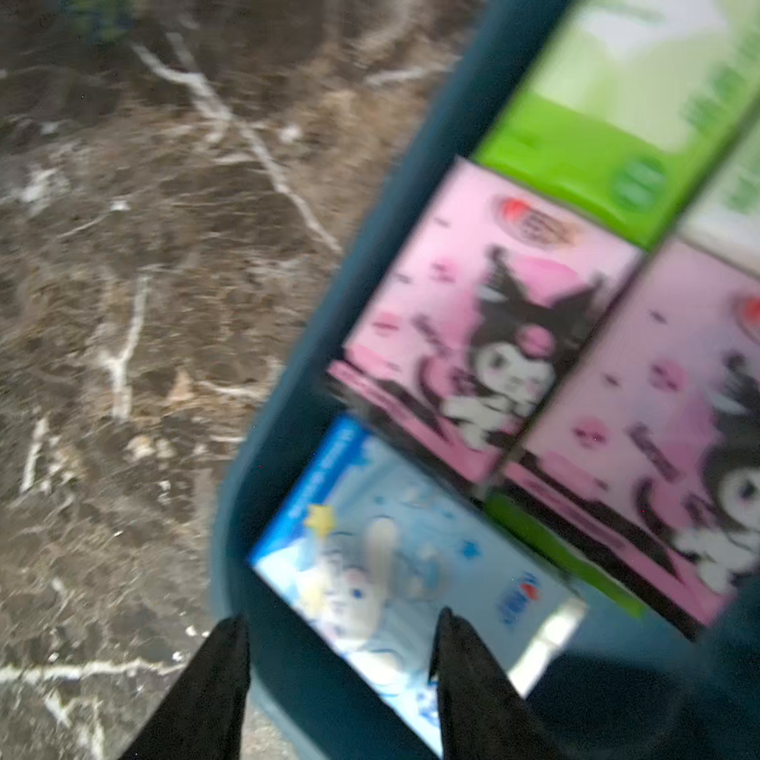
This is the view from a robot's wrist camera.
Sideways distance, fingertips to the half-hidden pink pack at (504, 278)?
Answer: Right by 1.7 inches
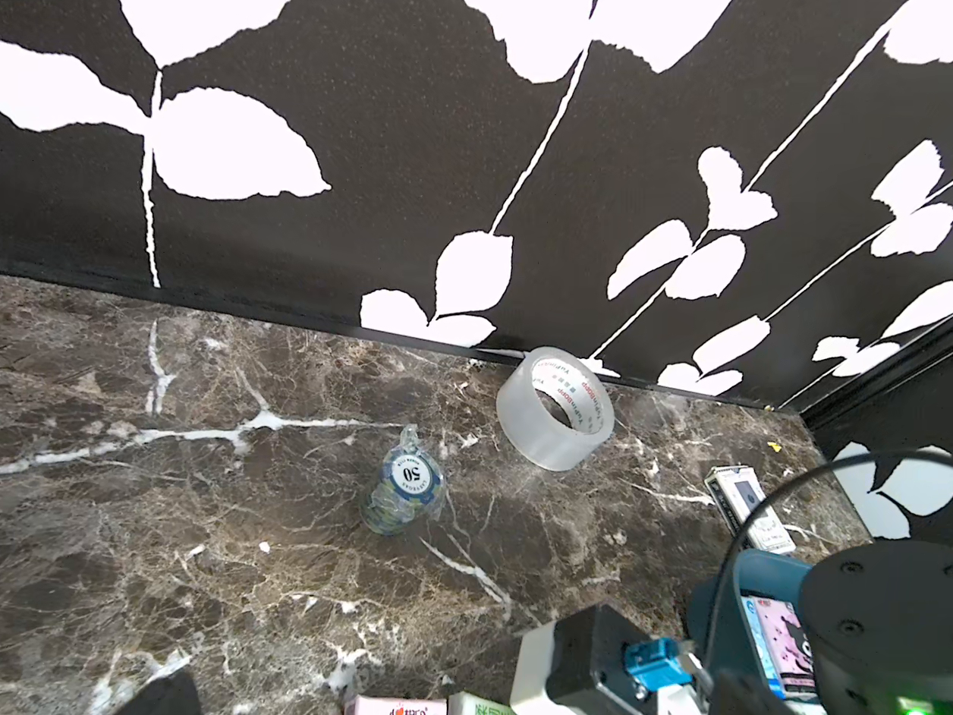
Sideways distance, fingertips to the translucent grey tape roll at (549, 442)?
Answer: Right by 2.9 inches
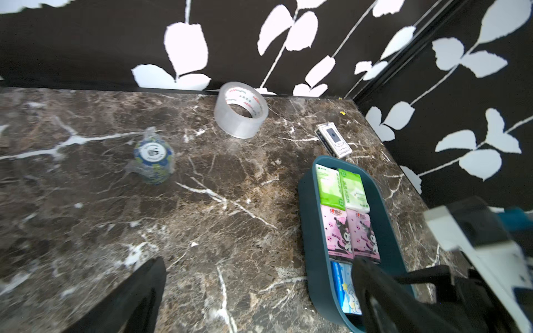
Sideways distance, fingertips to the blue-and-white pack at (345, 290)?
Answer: Right by 4.2 inches
